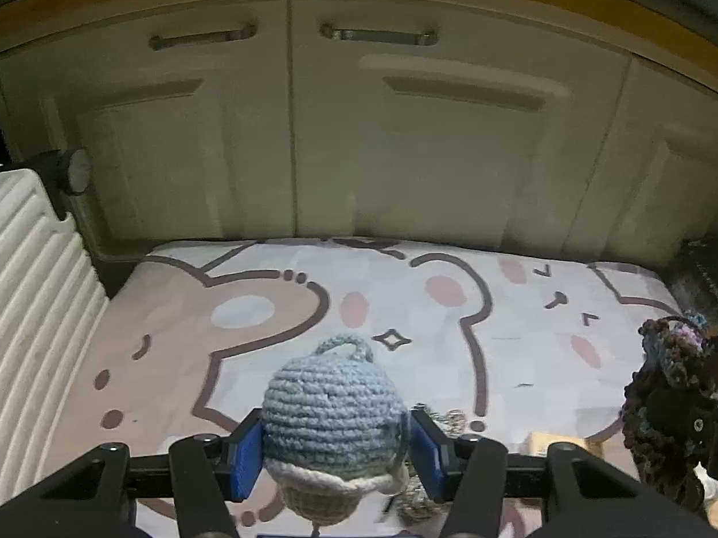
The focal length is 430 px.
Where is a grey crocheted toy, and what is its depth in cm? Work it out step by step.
Position in the image: (335, 420)
Edges: (294, 359), (366, 493)
Apparent span = √((366 - 294)² + (493 - 359)²) = 152 px
Physical span ≈ 4.8 cm
Distance = focal length × physical span / apparent span = 430 × 4.8 / 152 = 13.6 cm
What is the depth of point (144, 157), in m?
0.427
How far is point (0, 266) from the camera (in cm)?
26.6
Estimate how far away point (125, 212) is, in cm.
48.1
